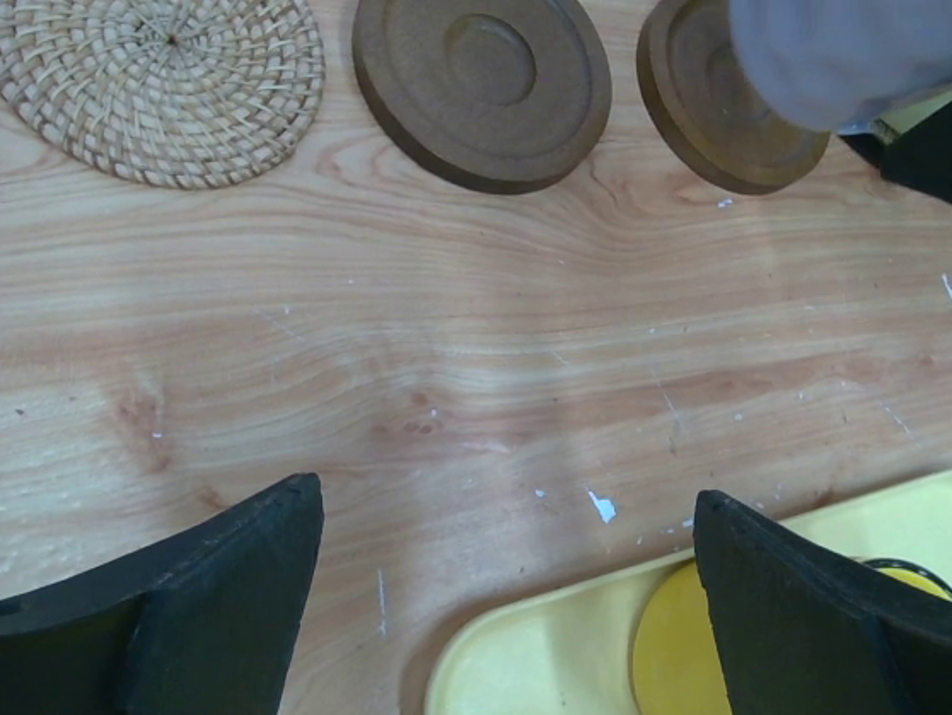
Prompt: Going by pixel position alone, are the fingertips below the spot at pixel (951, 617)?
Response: No.

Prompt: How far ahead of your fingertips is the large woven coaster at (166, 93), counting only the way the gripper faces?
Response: 14.4 cm.

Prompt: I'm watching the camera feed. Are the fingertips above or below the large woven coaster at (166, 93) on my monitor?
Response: Below.

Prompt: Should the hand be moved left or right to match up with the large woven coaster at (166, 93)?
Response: Left.

